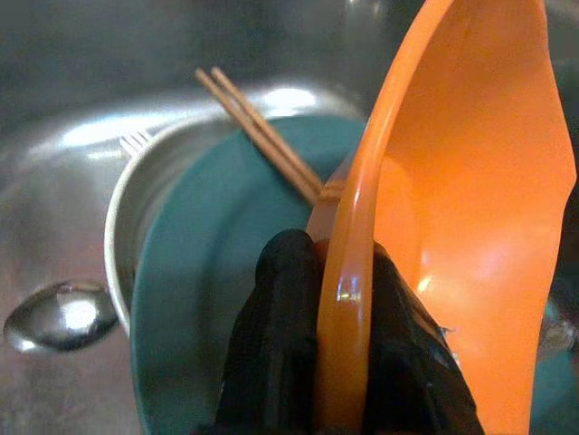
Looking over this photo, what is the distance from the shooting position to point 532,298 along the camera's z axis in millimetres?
183

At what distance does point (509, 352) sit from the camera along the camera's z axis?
0.578 feet

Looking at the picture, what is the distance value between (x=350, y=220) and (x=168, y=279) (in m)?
0.103

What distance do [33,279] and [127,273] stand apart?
9.5 centimetres

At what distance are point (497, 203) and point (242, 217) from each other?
126mm

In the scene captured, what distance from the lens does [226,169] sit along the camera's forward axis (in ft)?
0.582

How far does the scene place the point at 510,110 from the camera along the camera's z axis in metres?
0.158

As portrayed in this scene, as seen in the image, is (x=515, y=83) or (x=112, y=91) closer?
(x=515, y=83)

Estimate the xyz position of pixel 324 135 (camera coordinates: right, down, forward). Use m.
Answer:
(0.019, -0.048, 0.214)

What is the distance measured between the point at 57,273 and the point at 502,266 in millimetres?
242

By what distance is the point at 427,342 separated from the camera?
0.198ft

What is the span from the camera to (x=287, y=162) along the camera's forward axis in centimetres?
18.5

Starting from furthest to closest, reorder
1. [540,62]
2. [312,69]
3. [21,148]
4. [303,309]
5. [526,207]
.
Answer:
[312,69]
[21,148]
[526,207]
[540,62]
[303,309]

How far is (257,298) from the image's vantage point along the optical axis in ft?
0.226

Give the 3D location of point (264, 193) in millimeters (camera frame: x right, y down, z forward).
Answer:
(-14, -12, 188)

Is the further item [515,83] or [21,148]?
[21,148]

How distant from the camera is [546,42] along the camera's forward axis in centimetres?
13.2

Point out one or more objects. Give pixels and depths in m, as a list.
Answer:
- teal dish (194,272): 0.155 m
